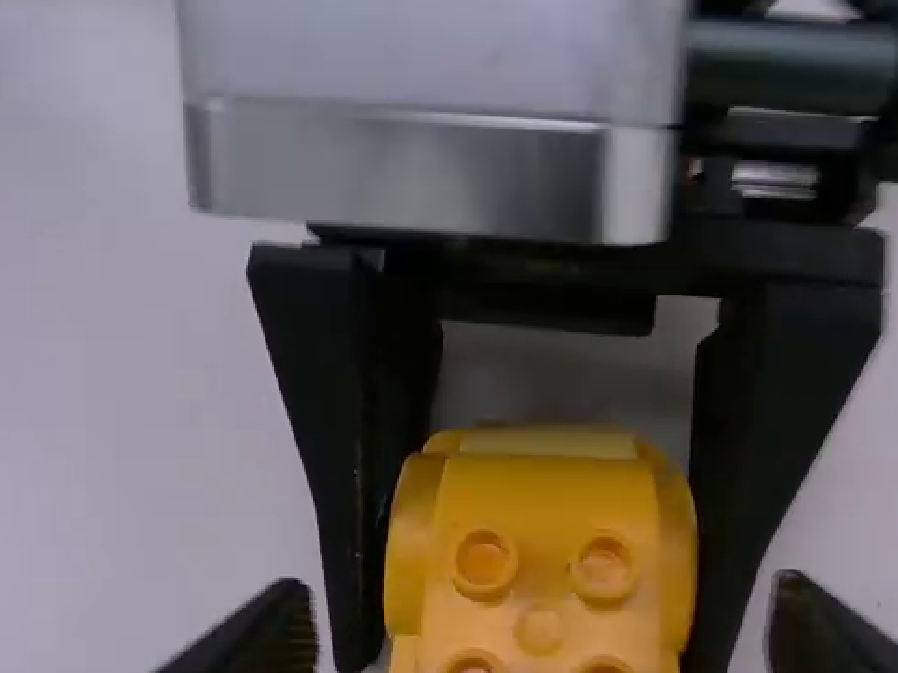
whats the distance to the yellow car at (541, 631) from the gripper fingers Around 0.2 cm, I'd say.
